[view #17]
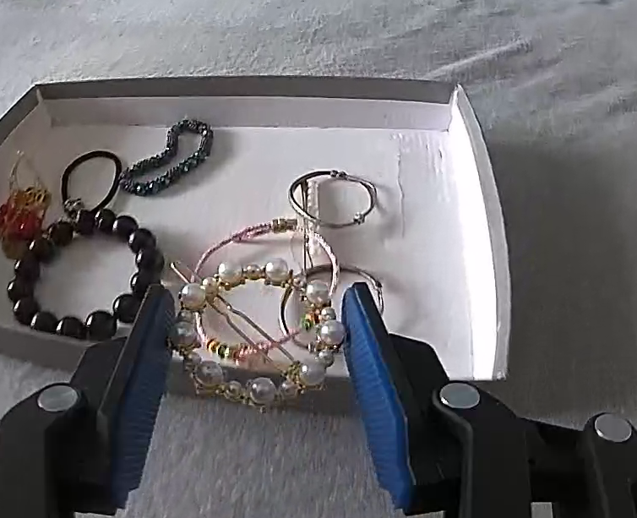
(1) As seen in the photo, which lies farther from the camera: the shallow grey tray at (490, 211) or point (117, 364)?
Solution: The shallow grey tray at (490, 211)
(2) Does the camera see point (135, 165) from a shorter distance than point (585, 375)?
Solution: No
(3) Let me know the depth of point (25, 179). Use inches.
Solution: Around 11.8 inches
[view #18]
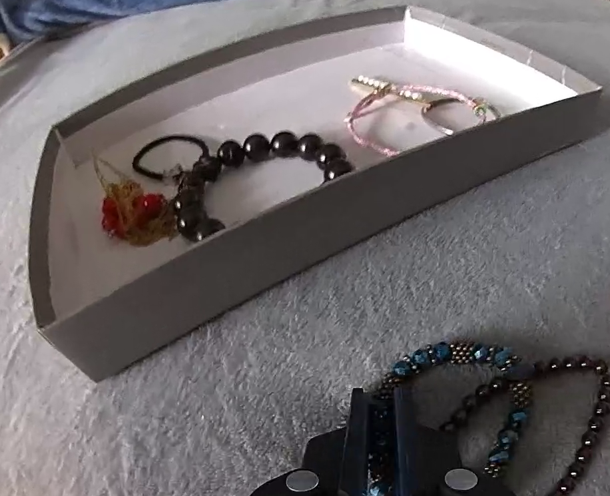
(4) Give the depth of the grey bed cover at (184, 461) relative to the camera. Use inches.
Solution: Around 4.4 inches
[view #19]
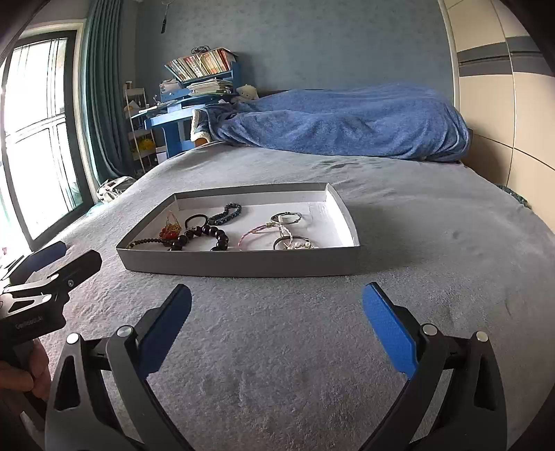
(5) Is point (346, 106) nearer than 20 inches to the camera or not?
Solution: No
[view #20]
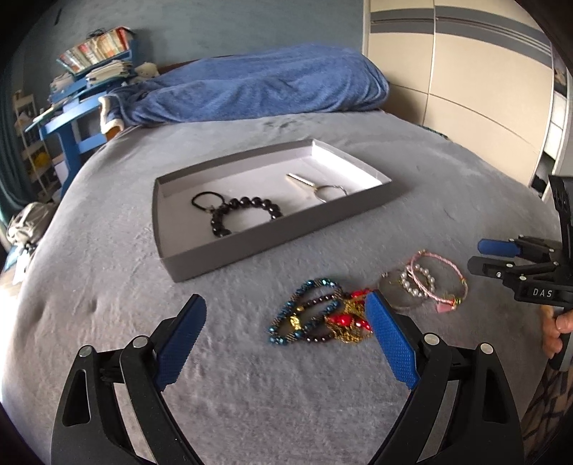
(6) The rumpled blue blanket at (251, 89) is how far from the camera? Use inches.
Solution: Around 31.0 inches
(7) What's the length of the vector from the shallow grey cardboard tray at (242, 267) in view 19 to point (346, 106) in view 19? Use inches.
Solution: Around 40.8 inches
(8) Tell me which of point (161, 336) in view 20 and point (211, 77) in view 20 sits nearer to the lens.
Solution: Point (161, 336) in view 20
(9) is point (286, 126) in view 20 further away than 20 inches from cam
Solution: Yes
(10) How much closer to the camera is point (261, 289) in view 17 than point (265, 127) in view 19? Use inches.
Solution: 27.5 inches
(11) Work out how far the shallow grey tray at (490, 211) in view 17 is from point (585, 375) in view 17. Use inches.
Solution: Around 3.5 inches
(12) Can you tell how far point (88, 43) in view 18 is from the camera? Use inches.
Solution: Around 23.1 inches
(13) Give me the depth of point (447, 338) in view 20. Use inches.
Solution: Around 5.4 inches
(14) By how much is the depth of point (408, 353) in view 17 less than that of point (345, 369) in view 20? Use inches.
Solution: 1.3 inches
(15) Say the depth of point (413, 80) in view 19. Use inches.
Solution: Around 45.3 inches
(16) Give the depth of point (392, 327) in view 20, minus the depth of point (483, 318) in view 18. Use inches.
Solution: -2.0 inches
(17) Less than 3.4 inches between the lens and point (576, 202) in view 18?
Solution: No
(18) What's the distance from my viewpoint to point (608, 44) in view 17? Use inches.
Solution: Around 16.0 inches
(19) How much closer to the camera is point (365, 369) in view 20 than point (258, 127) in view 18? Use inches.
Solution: 4.3 inches
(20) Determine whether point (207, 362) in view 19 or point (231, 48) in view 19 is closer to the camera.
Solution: Point (207, 362) in view 19
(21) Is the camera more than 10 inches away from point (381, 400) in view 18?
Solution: No
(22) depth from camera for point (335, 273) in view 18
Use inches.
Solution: Around 6.1 inches
